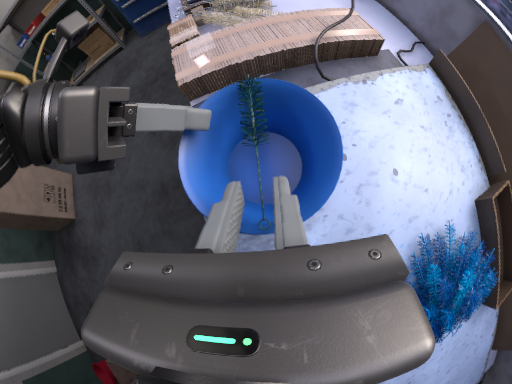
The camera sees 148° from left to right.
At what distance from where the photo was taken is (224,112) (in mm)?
209

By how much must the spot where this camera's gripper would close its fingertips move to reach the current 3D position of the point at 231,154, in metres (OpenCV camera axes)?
(-0.034, -0.048, 0.101)

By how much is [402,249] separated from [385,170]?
110 millimetres

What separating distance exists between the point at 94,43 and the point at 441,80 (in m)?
2.783

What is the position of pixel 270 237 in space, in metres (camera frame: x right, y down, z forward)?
(0.018, 0.055, 0.235)

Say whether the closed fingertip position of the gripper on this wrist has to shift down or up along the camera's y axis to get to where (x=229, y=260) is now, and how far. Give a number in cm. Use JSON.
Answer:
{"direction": "down", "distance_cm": 2.5}

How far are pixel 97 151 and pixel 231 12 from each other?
462 millimetres

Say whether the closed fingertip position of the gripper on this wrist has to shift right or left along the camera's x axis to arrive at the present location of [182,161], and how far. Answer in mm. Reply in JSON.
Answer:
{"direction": "left", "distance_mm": 74}

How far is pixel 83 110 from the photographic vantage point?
0.249 ft

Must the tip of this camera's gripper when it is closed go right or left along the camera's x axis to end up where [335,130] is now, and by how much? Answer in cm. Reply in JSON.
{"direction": "right", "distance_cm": 7.2}

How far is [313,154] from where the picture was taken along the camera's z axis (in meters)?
0.209

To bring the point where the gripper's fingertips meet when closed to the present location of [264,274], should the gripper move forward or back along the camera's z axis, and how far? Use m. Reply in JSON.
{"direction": "back", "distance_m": 0.096}

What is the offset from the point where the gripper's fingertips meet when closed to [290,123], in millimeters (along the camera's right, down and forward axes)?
(39, -79, 69)

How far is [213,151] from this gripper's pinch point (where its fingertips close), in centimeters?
10.0

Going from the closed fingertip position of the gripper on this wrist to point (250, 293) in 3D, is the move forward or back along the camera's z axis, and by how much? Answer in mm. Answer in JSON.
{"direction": "back", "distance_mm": 101}

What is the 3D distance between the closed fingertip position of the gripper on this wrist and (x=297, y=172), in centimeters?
10.2

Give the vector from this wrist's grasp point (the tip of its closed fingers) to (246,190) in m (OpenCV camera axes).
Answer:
(-0.014, 0.000, 0.092)

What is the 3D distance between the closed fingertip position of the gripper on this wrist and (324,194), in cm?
5.8

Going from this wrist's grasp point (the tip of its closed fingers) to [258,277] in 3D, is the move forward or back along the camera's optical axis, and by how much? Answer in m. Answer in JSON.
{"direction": "back", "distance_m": 0.097}

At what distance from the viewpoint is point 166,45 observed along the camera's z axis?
1348 mm
